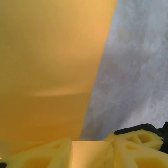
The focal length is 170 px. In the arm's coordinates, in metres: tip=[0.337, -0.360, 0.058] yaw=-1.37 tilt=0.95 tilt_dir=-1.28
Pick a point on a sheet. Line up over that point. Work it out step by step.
Sheet: at (42, 65)
Going straight down, the gripper lands at: (44, 120)
Offset right in the picture ≈ 0.004 m
Offset up in the picture ≈ 0.038 m
Picture right, in the arm's axes = (cos(yaw), sin(yaw)) = (cos(-1.37), sin(-1.37)) = (0.199, -0.980)
Picture up, in the arm's axes = (-sin(yaw), cos(yaw)) = (0.980, 0.199)
Move = offset right × picture right + offset up × picture up = 0.004 × (0.199, -0.980) + 0.038 × (0.980, 0.199) = (0.038, 0.004) m
New position = tip + move = (0.337, -0.360) + (0.038, 0.004) = (0.375, -0.356) m
Length of the move = √(0.038² + 0.004²) = 0.038 m
Lined up already (within 0.02 m)? 0.038 ≥ 0.02, so no
